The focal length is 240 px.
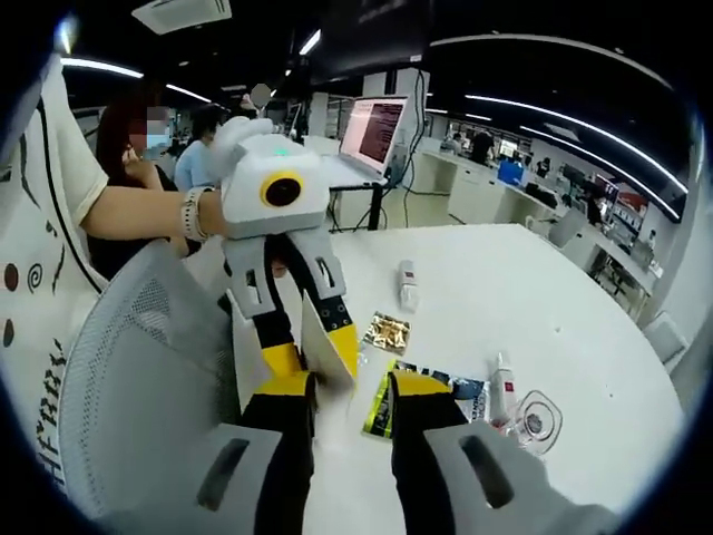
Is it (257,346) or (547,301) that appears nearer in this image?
(257,346)

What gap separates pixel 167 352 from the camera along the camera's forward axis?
22.7cm

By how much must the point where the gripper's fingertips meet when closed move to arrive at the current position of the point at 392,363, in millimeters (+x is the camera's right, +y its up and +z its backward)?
(43, -77, -173)

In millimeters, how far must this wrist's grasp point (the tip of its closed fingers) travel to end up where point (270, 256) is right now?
110

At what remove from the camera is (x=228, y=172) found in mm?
133

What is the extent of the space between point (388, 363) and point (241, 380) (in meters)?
0.20

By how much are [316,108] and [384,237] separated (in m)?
5.14

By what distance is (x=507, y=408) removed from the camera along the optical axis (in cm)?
20.9

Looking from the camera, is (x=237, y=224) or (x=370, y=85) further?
(x=370, y=85)

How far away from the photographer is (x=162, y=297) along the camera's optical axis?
0.23m

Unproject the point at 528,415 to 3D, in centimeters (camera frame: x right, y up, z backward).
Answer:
(10.3, -8.6, -8.8)

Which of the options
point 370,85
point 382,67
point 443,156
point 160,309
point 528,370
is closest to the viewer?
point 160,309

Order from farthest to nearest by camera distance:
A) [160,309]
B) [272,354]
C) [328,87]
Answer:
[328,87] → [160,309] → [272,354]

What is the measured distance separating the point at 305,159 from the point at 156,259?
0.24 metres

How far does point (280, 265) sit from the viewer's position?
203 mm

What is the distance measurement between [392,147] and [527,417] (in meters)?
0.58

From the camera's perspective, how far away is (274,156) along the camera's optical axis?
0.398ft

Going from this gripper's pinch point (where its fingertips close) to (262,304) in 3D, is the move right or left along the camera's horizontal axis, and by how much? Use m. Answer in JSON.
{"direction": "left", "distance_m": 0.069}

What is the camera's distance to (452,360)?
1.010 feet

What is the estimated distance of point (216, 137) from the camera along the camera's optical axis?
4.93 inches

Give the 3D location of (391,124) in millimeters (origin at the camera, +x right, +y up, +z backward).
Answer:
(100, 371, -522)

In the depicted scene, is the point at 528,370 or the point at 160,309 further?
the point at 528,370

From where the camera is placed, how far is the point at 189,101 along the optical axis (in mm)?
3102

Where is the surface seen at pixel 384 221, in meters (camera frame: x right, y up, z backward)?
(0.339, 0.494, -2.456)

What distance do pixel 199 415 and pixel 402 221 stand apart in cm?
254.1

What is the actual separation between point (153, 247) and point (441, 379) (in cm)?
41.0

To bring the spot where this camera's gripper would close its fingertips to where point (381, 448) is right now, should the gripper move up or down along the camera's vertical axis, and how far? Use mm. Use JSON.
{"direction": "down", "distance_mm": 144}
